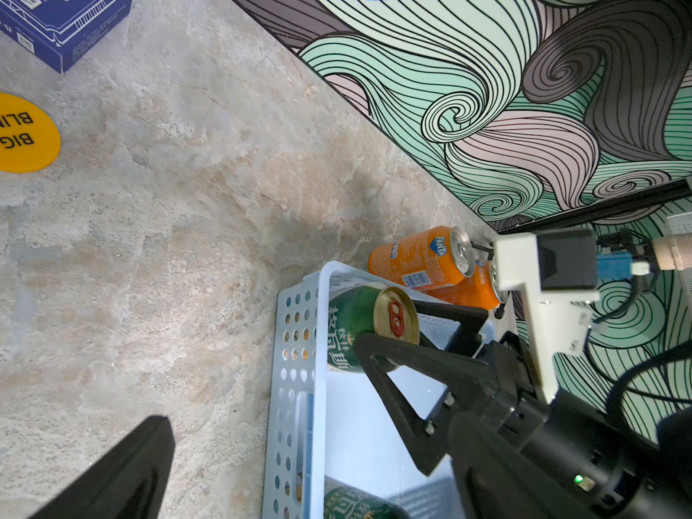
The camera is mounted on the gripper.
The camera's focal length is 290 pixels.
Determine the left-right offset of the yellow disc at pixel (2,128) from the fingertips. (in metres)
0.194 metres to the left.

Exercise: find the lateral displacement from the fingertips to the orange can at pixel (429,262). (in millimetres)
Something like 131 millimetres to the right.

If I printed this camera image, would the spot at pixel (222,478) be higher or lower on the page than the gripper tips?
In the camera image, the spot at pixel (222,478) appears lower than the gripper tips.

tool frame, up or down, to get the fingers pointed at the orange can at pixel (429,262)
The gripper should go down.

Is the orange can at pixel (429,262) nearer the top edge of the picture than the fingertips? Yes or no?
Yes.

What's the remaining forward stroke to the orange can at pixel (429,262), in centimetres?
Around 22.3 centimetres to go.

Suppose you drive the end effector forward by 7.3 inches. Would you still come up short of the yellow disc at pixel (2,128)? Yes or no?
No.

